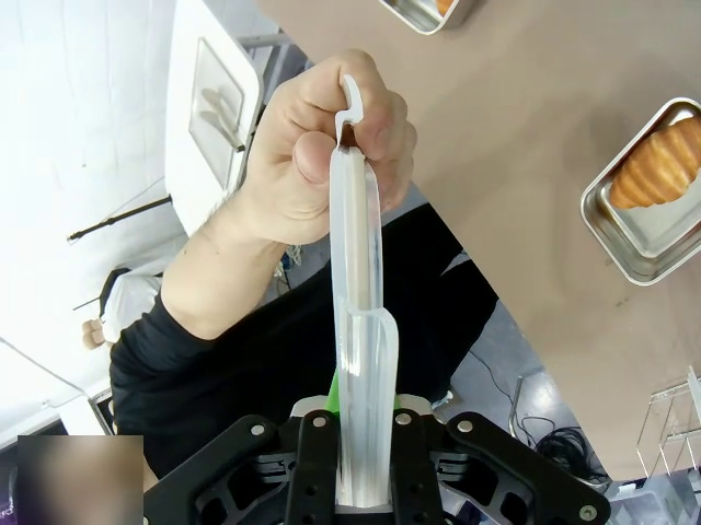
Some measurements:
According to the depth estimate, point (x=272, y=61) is 2.12 m from the camera.
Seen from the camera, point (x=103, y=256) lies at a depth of 2.65 m.
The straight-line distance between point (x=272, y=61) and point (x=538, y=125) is 2.10 m.
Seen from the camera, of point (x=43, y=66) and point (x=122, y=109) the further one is point (x=122, y=109).
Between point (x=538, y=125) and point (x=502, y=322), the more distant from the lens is point (x=502, y=322).
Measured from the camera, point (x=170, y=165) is 1.62 m away.
